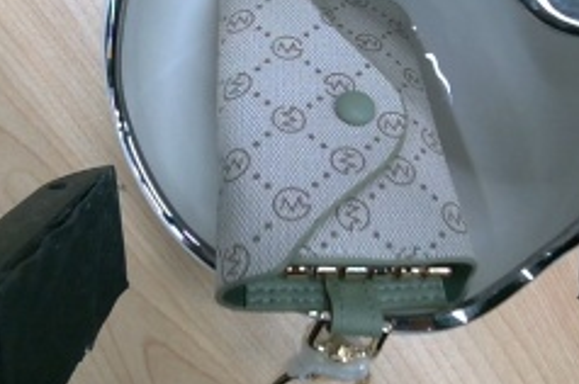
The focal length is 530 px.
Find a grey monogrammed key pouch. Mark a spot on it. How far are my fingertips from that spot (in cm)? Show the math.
Where the fingertips would meet: at (349, 185), depth ≈ 11.2 cm
Grey monogrammed key pouch: at (339, 202), depth ≈ 12.2 cm
Ahead = object depth − fingertip depth = 12.2 − 11.2 = 1.0 cm
Right of the fingertips ≈ -0.2 cm
Down from the fingertips ≈ 0.4 cm
Total distance = √(ahead² + right² + down²) = √(1.0² + (-0.2)² + 0.4²) = 1.1 cm
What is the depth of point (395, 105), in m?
0.138
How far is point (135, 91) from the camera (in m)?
0.130
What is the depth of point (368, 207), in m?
0.126
